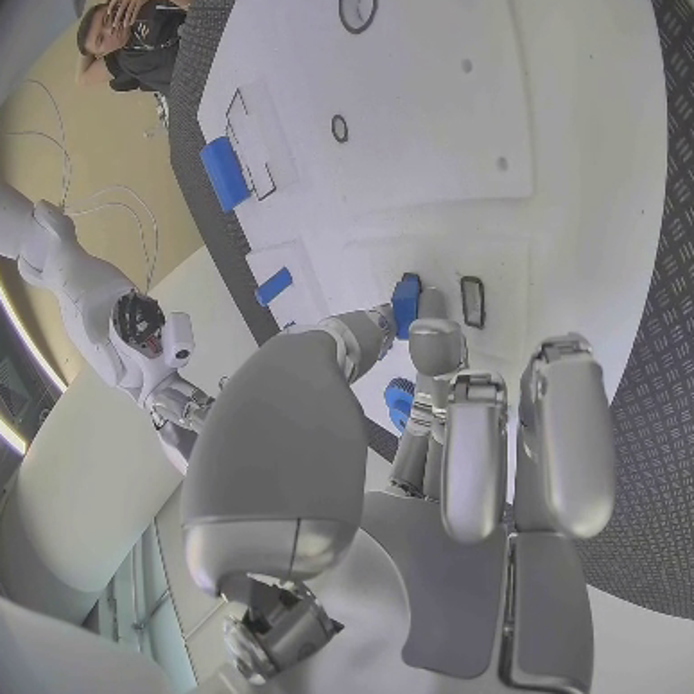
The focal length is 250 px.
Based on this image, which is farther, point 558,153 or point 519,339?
point 519,339

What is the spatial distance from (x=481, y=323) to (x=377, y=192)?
0.075 m

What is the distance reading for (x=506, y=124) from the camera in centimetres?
5.7

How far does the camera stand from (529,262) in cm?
8.0

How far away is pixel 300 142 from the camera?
0.140 m

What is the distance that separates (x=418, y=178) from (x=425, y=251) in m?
0.031

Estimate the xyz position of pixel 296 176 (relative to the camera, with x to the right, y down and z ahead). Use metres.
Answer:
(-0.039, -0.099, 0.162)

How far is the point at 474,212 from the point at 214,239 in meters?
0.509

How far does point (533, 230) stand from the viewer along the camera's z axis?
0.238 ft

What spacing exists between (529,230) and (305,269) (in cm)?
18.1

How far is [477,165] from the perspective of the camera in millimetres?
73

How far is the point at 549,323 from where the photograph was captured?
8.5 centimetres

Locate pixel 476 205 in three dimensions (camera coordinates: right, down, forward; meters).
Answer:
(0.053, -0.048, 0.086)

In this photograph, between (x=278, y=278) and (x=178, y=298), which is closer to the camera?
(x=278, y=278)

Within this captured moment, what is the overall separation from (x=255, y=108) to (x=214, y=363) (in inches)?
62.86

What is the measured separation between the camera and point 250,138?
149 mm

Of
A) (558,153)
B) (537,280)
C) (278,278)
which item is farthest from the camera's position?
(278,278)

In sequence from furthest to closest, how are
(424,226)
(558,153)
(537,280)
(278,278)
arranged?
(278,278)
(424,226)
(537,280)
(558,153)

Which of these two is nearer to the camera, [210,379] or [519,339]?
[519,339]

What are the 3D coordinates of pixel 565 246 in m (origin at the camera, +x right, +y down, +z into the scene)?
(0.082, -0.032, 0.065)

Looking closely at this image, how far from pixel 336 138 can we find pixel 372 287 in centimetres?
8.1

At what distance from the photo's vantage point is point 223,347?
1513mm

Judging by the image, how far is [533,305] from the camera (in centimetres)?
8.8
